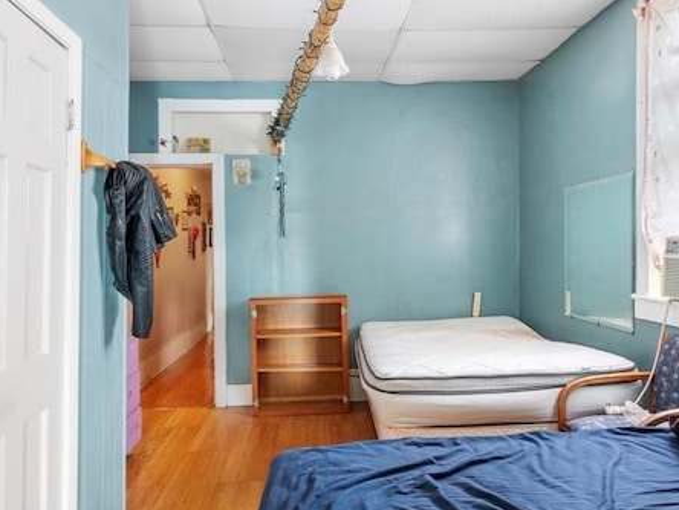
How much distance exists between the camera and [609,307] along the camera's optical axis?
3.22 metres

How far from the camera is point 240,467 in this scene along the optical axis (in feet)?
10.3

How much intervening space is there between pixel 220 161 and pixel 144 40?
1.10 metres

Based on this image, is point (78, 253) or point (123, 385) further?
point (123, 385)

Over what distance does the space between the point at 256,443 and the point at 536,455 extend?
218cm

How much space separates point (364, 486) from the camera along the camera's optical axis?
166cm

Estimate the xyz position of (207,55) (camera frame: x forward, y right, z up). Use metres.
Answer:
(3.90, -0.99, 1.48)

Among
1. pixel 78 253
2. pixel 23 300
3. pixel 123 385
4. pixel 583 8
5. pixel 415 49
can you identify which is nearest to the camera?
pixel 23 300

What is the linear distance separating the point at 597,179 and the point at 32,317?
126 inches

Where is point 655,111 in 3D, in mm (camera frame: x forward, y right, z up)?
(2733, 1656, 752)

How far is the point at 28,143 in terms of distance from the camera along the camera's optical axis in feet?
5.18

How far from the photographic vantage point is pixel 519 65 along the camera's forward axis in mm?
4190

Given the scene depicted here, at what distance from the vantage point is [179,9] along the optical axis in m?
3.17

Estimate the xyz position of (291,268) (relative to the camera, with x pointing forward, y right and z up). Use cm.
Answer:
(449, -42, -12)

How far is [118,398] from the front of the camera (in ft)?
7.68

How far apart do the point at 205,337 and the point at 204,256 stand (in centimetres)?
121

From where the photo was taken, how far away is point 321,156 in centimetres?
452

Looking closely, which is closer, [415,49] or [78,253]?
[78,253]

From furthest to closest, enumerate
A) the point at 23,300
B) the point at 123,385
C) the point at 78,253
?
1. the point at 123,385
2. the point at 78,253
3. the point at 23,300

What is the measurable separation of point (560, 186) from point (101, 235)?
317cm

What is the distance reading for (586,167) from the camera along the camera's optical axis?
11.4ft

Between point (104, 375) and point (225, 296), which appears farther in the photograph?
point (225, 296)

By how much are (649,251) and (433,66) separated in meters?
2.24
